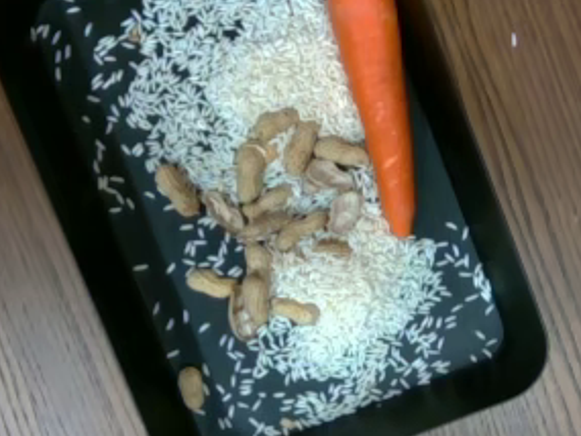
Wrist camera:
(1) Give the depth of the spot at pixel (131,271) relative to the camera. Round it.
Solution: Around 34 cm.
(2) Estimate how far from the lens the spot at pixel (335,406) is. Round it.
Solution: Around 33 cm.
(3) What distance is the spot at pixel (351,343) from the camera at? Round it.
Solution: Around 33 cm.
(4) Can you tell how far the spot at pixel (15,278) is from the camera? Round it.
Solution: Around 35 cm.
